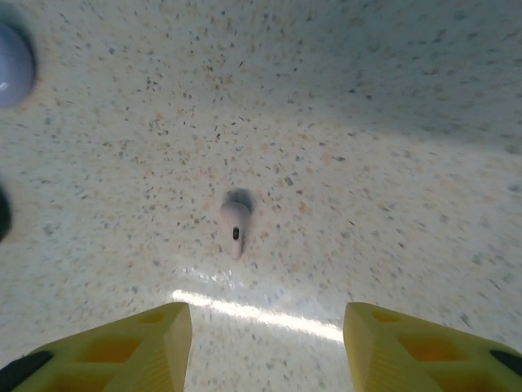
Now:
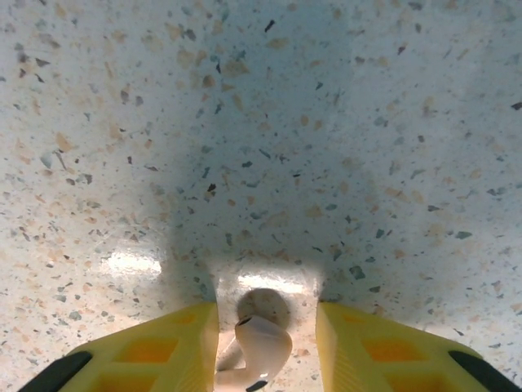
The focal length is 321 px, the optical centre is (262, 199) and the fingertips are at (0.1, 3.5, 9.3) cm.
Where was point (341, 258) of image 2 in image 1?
[279, 172]
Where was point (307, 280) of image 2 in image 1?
[263, 185]
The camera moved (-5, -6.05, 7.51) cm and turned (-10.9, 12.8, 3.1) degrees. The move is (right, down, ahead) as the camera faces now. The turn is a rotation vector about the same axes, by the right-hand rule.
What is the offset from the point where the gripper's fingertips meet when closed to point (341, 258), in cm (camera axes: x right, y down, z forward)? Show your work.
Match in image 1: (279, 172)
Lens distortion: small
Corrected for the turn = (279, 172) rotated by (10.9, -12.8, -3.1) degrees = (203, 109)
Parallax in y = 109 - 258 = -149 px
Pixels from centre = 109 - 199 = -90 px
Depth = (focal length × move down - pixels from centre × move ahead) / parallax = (321 × (-6.05) - (-90) × 7.51) / (-149) = (-1942.05 - (-675.9)) / (-149) = -1266.15 / (-149) = 8.5 cm
Right of the camera = (x - centre x) × depth / focal length = (341 - 262) × 8.5 / 321 = 2.1 cm
Down from the camera = (y - centre y) × depth / focal length = (258 - 199) × 8.5 / 321 = 1.6 cm
Offset = (right, down, depth) - fingertips = (2.1, 1.6, 8.5) - (0.1, 3.5, 9.3) = (2.0, -1.9, -0.8) cm
Between the fingers? no
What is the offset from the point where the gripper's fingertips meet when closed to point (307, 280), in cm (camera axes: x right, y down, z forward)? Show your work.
Match in image 1: (263, 185)
Lens distortion: small
Corrected for the turn = (263, 185) rotated by (10.9, -12.8, -3.1) degrees = (186, 123)
Parallax in y = 123 - 280 = -157 px
Pixels from centre = 123 - 199 = -76 px
Depth = (focal length × move down - pixels from centre × move ahead) / parallax = (321 × (-6.05) - (-76) × 7.51) / (-157) = (-1942.05 - (-570.76)) / (-157) = -1371.29 / (-157) = 8.7 cm
Right of the camera = (x - centre x) × depth / focal length = (307 - 262) × 8.7 / 321 = 1.2 cm
Down from the camera = (y - centre y) × depth / focal length = (280 - 199) × 8.7 / 321 = 2.2 cm
Offset = (right, down, depth) - fingertips = (1.2, 2.2, 8.7) - (0.1, 3.5, 9.3) = (1.1, -1.3, -0.6) cm
Between the fingers? maybe
